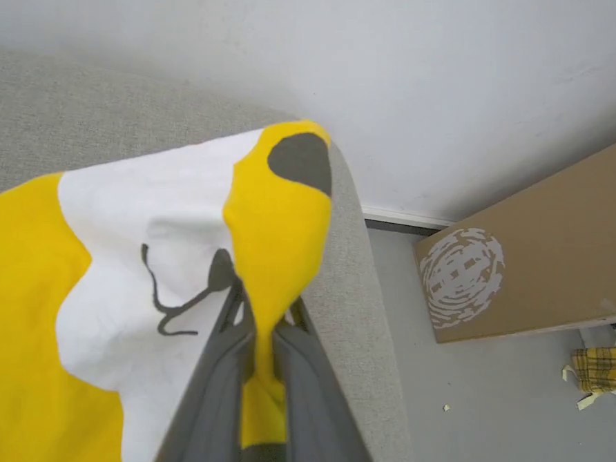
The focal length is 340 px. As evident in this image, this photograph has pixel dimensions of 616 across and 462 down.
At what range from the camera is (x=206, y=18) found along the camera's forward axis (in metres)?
0.343

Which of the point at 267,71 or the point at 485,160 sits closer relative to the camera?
the point at 267,71

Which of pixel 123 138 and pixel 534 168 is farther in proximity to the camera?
pixel 534 168

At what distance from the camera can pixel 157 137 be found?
26.9 cm

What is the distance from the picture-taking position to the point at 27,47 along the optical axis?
32.3 cm

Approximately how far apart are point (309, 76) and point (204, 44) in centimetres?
13.5

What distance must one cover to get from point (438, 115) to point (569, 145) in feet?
1.021

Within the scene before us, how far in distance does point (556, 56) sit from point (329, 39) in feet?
1.004

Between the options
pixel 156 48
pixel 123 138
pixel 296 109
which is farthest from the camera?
pixel 296 109

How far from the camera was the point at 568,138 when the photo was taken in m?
0.654

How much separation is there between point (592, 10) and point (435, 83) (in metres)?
0.178

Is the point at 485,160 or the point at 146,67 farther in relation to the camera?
the point at 485,160

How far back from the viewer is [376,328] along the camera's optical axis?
32.3 cm

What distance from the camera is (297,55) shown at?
403mm

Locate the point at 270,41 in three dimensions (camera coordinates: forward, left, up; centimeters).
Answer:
(38.0, 4.2, 21.3)

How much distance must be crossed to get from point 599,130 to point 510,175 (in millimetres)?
155

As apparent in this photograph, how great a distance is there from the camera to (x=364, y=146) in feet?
1.891

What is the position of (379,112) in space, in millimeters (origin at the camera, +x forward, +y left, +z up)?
(514, -102, 172)

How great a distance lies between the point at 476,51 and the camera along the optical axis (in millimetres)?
443

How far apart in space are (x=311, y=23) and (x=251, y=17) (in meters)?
0.066

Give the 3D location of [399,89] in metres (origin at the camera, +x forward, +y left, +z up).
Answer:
(0.478, -0.121, 0.191)

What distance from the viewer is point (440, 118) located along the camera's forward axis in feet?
1.791

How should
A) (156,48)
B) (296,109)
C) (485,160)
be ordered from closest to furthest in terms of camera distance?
(156,48) < (296,109) < (485,160)
